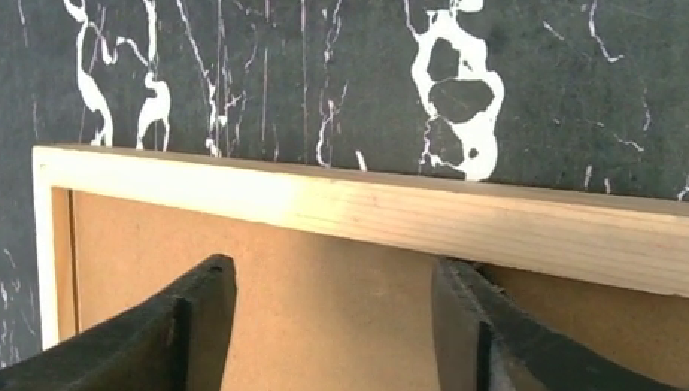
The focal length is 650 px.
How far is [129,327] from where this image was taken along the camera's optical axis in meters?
0.10

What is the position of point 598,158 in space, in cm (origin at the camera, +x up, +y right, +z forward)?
(0.8, 5.5, 13.8)

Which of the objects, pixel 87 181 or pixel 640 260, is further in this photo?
pixel 87 181

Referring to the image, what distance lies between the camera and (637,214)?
0.12 metres

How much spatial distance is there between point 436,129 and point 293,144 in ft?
0.17

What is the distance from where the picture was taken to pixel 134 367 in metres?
0.08

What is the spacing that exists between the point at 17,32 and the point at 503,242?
269mm

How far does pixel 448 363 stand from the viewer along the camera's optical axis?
0.12 meters

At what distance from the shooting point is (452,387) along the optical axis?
11.4 cm

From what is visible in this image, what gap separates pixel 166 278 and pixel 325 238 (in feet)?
0.26

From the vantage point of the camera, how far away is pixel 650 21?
0.13 meters

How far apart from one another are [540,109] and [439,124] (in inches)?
1.07

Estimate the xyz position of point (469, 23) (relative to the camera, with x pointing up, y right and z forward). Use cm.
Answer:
(4.2, 3.0, 15.5)

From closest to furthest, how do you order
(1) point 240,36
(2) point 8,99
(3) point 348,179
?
(3) point 348,179, (1) point 240,36, (2) point 8,99

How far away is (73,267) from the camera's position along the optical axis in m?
0.27

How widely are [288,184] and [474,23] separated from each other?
62mm

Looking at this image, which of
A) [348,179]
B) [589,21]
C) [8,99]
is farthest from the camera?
[8,99]

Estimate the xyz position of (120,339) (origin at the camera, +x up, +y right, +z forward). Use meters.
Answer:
(-0.021, -0.032, 0.094)

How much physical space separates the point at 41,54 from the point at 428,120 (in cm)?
20.9

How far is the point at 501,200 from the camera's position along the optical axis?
13.2 cm

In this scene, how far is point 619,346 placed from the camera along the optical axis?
12.9 centimetres

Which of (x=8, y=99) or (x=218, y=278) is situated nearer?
(x=218, y=278)

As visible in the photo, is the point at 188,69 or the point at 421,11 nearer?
the point at 421,11
